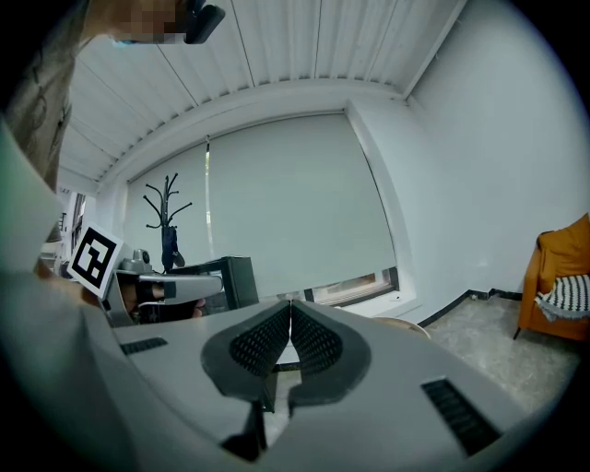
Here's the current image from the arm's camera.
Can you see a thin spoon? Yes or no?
no

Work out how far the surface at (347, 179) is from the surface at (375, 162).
0.36 metres

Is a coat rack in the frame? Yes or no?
yes

